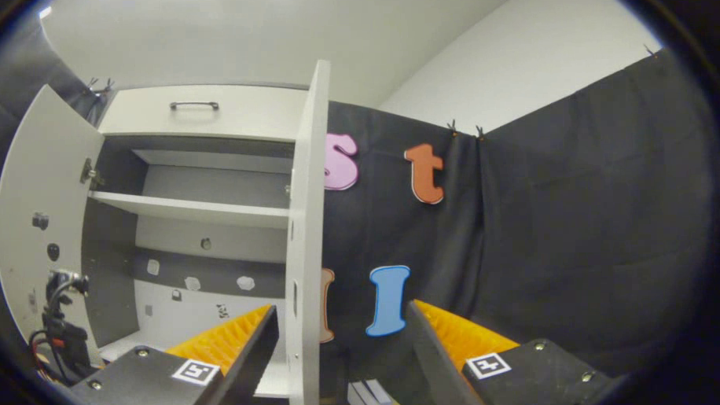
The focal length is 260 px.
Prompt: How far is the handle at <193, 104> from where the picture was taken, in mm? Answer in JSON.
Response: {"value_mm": 441}

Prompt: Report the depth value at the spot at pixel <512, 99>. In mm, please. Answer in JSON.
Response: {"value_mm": 973}

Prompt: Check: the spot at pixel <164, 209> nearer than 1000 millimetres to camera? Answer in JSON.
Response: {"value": true}

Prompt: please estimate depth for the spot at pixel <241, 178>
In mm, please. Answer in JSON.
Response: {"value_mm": 716}

